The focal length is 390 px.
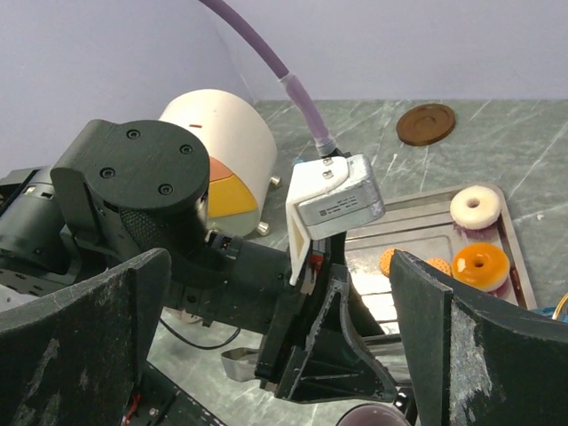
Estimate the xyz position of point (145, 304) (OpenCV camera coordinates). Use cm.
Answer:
(-4.6, 3.0, 12.7)

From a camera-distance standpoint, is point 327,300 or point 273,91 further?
point 273,91

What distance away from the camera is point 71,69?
77.2 centimetres

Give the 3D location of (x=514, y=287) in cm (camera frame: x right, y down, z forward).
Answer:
(29.9, 9.6, 48.9)

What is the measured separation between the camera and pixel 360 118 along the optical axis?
85.5cm

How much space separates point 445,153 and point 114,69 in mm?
702

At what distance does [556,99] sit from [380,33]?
0.34 m

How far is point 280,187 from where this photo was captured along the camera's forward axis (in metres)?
0.82

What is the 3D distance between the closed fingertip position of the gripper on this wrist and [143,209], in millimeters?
67

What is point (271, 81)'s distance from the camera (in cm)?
103.6

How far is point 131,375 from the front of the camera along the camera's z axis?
11.6 centimetres

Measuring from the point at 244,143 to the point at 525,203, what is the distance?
45.2 cm

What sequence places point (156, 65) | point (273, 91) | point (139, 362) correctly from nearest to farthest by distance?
point (139, 362), point (156, 65), point (273, 91)

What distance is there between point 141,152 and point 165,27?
85.1 cm

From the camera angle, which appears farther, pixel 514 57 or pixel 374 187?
pixel 514 57

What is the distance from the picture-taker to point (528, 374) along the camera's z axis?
0.06m

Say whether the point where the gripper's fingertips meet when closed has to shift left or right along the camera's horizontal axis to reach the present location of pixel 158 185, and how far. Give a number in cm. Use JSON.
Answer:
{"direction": "left", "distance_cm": 5.6}

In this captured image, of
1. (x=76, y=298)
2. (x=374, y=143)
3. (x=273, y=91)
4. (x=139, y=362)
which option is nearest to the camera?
(x=76, y=298)

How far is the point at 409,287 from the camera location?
0.397ft

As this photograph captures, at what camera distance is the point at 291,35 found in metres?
0.88

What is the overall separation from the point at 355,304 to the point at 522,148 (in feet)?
1.66

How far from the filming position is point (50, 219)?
0.760 ft

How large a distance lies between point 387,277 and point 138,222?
47.0cm

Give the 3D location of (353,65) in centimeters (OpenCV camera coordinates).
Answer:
(15.4, -32.7, 84.5)

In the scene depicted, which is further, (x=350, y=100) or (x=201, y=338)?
(x=350, y=100)

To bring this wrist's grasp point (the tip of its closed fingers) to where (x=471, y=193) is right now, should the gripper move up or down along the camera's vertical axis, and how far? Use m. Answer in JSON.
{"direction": "up", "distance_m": 0.048}

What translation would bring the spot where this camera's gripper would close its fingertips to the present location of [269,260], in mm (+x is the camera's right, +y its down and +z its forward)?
(-7, 12, 97)
